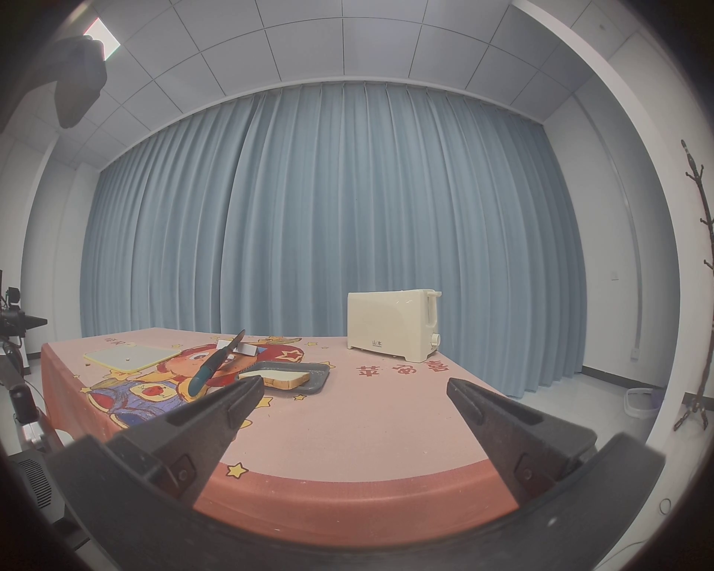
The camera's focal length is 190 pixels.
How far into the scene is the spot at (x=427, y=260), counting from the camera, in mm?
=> About 1181 mm.
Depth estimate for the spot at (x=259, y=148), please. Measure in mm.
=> About 1247 mm.
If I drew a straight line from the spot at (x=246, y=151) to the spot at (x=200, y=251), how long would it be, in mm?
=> About 862 mm.
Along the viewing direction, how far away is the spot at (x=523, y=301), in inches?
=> About 45.7 in.
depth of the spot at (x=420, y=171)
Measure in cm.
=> About 119.7 cm.
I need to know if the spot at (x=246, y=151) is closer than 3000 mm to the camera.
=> Yes.
